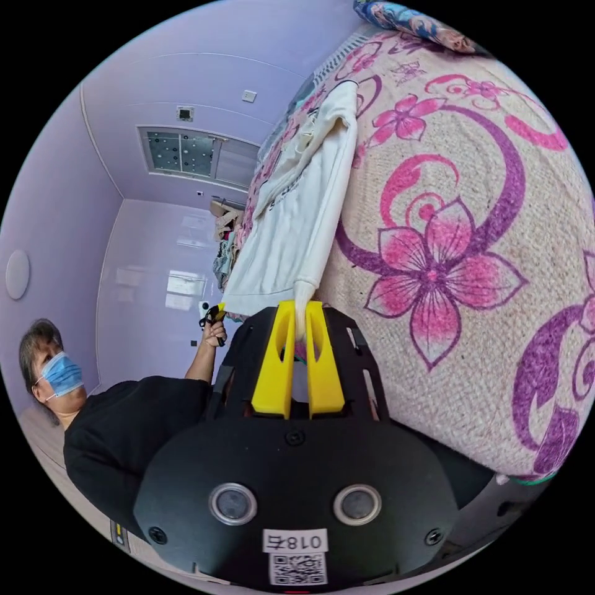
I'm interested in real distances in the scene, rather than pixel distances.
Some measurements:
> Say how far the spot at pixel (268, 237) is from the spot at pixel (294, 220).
about 15.3 centimeters
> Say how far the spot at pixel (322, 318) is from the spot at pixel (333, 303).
about 11.2 centimeters
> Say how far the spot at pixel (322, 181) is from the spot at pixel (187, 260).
about 264.5 centimeters
